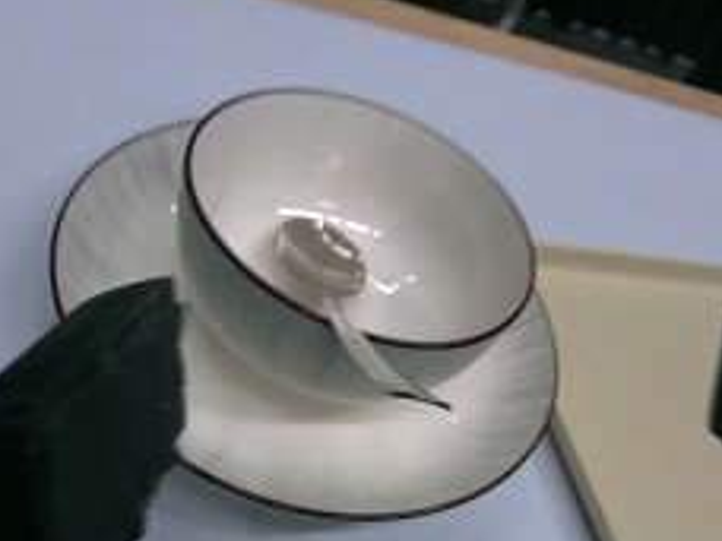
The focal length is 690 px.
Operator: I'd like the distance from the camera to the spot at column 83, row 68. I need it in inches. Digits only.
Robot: 12.9
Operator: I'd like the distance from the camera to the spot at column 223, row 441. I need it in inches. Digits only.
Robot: 7.7
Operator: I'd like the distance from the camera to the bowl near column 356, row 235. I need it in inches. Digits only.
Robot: 10.3
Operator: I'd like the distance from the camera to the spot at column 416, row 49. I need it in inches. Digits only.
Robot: 18.7
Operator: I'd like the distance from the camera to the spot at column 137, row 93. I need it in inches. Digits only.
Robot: 13.0
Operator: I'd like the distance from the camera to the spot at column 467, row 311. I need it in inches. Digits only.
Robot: 9.1
